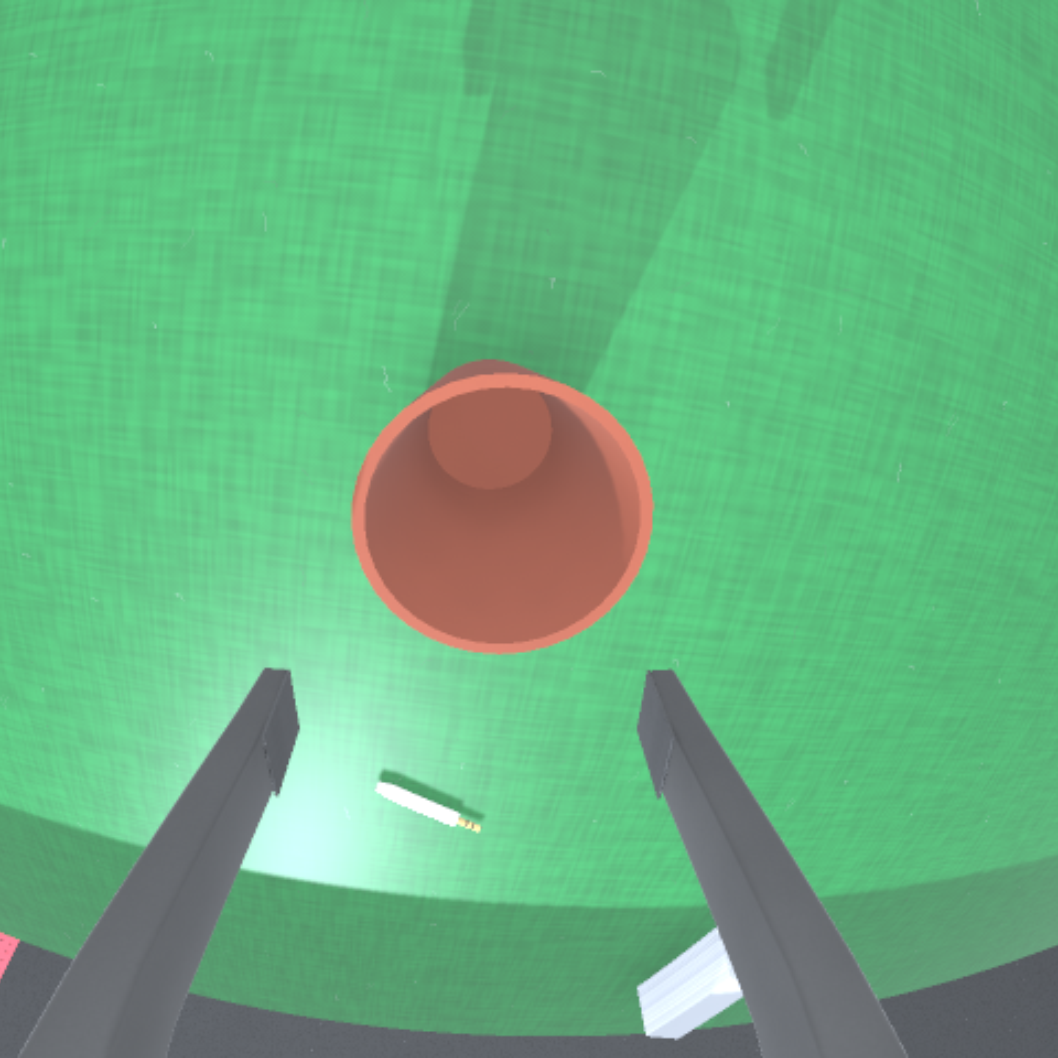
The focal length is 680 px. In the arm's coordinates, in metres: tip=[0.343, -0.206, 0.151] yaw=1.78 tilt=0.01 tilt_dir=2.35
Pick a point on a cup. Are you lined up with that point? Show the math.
Cup: at (501, 510)
Spot straight below the gripper: (466, 528)
Error right in the picture ≈ 0.011 m
Error up in the picture ≈ 0.015 m
Picture right, in the arm's axes = (cos(yaw), sin(yaw)) = (cos(1.78), sin(1.78)) = (-0.208, 0.978)
Picture up, in the arm's axes = (-sin(yaw), cos(yaw)) = (-0.978, -0.208)
Move = error right × picture right + error up × picture up = 0.011 × (-0.208, 0.978) + 0.015 × (-0.978, -0.208) = (-0.017, 0.008) m
Target = tip + move = (0.343, -0.206) + (-0.017, 0.008) = (0.326, -0.198) m
Length of the move = √((-0.017)² + 0.008²) = 0.019 m
Lined up (within 0.02 m)? 0.019 < 0.02, so yes
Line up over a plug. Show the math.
Plug: at (424, 805)
Spot straight below the gripper: (466, 528)
Error right in the picture ≈ -0.020 m
Error up in the picture ≈ -0.137 m
Picture right, in the arm's axes = (cos(yaw), sin(yaw)) = (cos(1.78), sin(1.78)) = (-0.208, 0.978)
Picture up, in the arm's axes = (-sin(yaw), cos(yaw)) = (-0.978, -0.208)
Move = error right × picture right + error up × picture up = -0.020 × (-0.208, 0.978) + (-0.137) × (-0.978, -0.208) = (0.138, 0.009) m
Target = tip + move = (0.343, -0.206) + (0.138, 0.009) = (0.481, -0.197) m
Length of the move = √(0.138² + 0.009²) = 0.138 m
Lined up before the move (within 0.02 m)? 0.138 ≥ 0.02, so no
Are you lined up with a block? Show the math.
Block: at (688, 990)
Spot straight below the gripper: (466, 528)
Error right in the picture ≈ 0.140 m
Error up in the picture ≈ -0.303 m
Picture right, in the arm's axes = (cos(yaw), sin(yaw)) = (cos(1.78), sin(1.78)) = (-0.208, 0.978)
Picture up, in the arm's axes = (-sin(yaw), cos(yaw)) = (-0.978, -0.208)
Move = error right × picture right + error up × picture up = 0.140 × (-0.208, 0.978) + (-0.303) × (-0.978, -0.208) = (0.267, 0.200) m
Target = tip + move = (0.343, -0.206) + (0.267, 0.200) = (0.610, -0.006) m
Length of the move = √(0.267² + 0.200²) = 0.334 m
Lined up (within 0.02 m)? 0.334 ≥ 0.02, so no
